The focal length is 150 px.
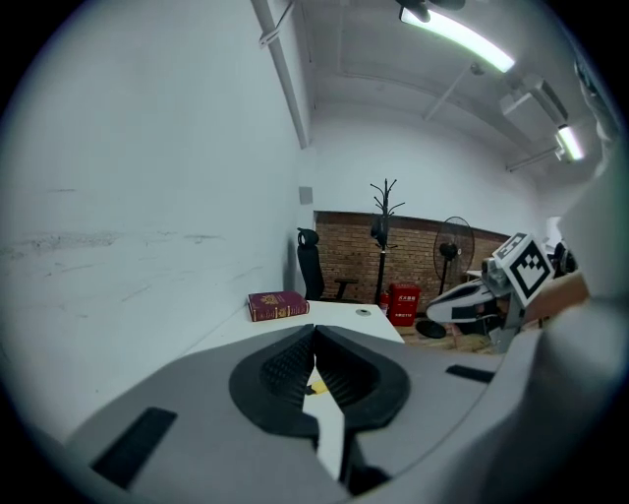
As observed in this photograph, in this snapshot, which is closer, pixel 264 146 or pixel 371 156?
pixel 264 146

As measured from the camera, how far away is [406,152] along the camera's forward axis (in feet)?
5.474

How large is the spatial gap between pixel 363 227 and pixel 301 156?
1.227 metres

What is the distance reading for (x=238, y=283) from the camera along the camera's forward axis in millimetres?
552

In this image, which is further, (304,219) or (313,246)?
(304,219)

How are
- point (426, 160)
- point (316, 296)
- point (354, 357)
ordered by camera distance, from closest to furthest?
1. point (354, 357)
2. point (316, 296)
3. point (426, 160)

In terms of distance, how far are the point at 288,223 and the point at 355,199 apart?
98.1 cm

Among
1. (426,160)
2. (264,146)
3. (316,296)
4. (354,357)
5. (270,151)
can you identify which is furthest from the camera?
(426,160)

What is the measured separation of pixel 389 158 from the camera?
1698 millimetres

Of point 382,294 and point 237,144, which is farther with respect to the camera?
point 382,294

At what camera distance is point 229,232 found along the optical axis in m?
0.488

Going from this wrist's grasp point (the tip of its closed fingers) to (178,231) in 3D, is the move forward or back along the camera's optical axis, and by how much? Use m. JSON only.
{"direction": "forward", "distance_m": 0.169}

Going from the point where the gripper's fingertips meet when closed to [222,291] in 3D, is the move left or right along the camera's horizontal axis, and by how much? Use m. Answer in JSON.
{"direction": "left", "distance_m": 0.322}

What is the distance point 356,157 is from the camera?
68.22 inches

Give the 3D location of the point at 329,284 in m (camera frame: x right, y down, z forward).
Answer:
(0.215, 0.463, 2.063)

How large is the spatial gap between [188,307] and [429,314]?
0.522 meters

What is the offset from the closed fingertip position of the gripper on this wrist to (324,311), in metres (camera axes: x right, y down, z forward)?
(0.037, 0.206, 0.512)

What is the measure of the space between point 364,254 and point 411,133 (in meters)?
2.003

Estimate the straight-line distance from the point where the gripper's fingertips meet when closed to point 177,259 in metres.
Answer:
0.375

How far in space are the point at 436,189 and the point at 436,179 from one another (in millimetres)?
155

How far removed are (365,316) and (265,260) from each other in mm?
600

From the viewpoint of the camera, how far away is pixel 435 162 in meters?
1.637

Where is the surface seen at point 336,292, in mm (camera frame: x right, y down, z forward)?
(315, 579, 2061)

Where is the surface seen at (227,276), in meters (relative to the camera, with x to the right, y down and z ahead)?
(-0.311, 0.085, 0.485)

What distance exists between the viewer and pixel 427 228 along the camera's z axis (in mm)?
1880

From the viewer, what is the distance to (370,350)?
70 mm

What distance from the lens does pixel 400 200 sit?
173.4cm
